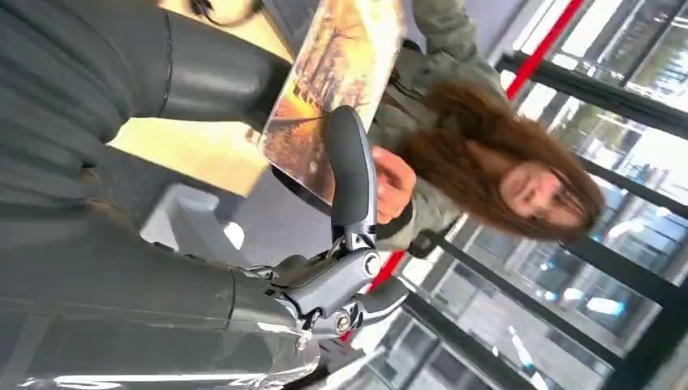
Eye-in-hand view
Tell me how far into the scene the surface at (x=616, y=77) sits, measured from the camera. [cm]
Around 258.6 cm.

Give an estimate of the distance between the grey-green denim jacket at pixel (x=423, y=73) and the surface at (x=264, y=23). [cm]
Around 47.8 cm.

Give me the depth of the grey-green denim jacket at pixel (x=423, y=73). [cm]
Around 89.1 cm.

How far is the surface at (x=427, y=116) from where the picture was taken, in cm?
Looks like 85.0 cm.

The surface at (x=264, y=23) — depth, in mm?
543 mm from the camera.

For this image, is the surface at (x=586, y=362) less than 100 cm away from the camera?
Nope.

